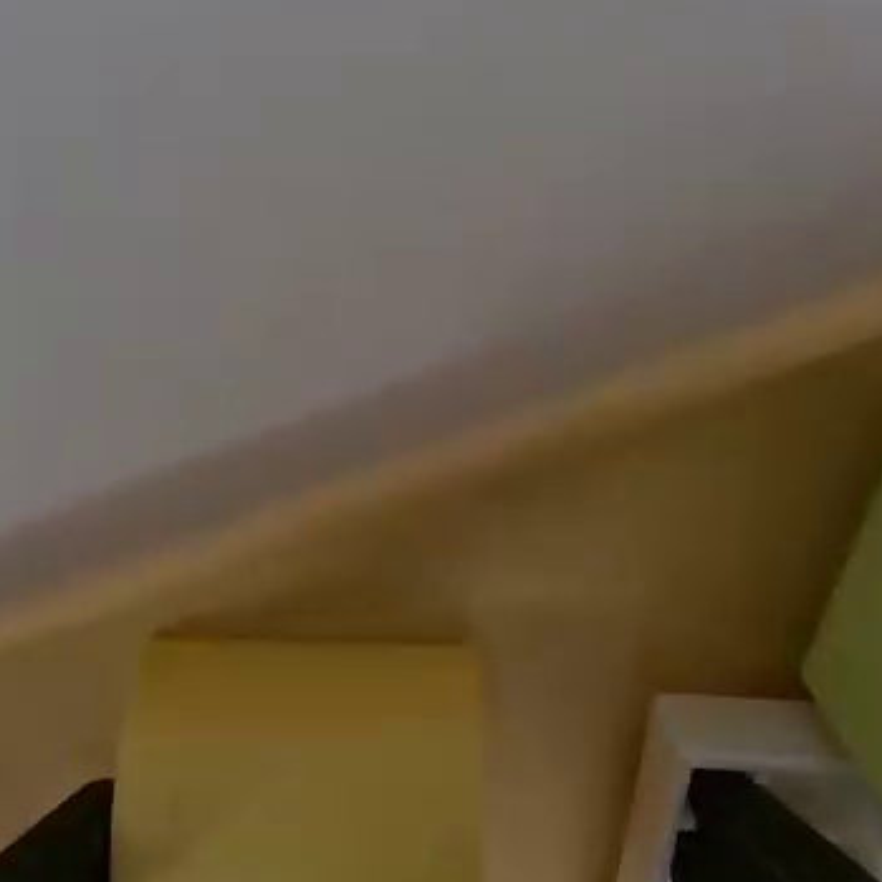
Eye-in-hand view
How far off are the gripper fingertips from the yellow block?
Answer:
25 millimetres
